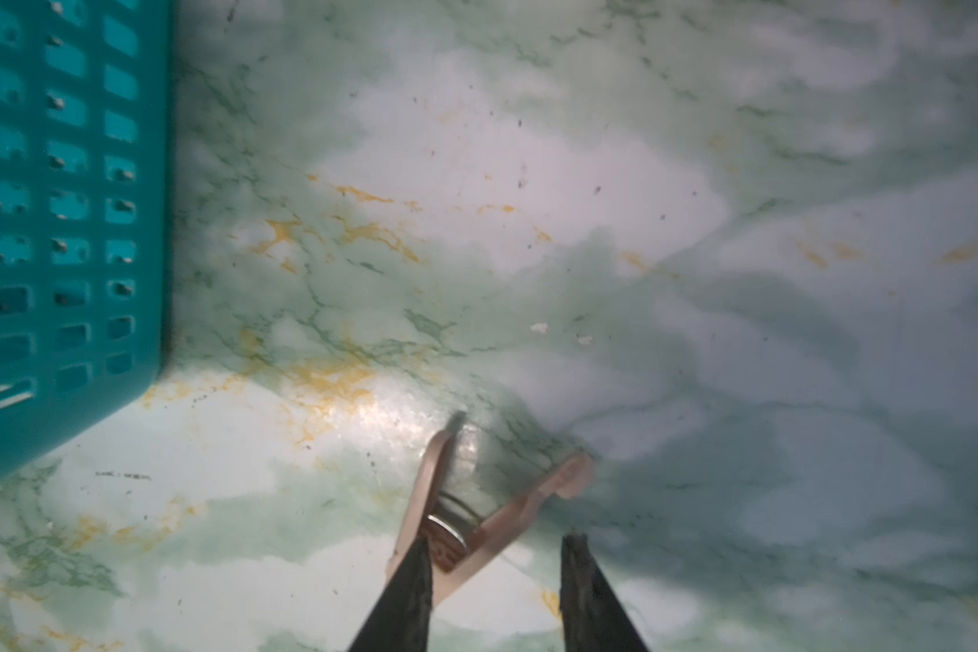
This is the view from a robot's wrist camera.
How far to go forward till I'm level with the beige-pink plastic clothespin at (532,495)? (in metres) A rough figure will do.
0.02m.
Is the beige-pink plastic clothespin at (532,495) left or right of the robot hand?
Right.
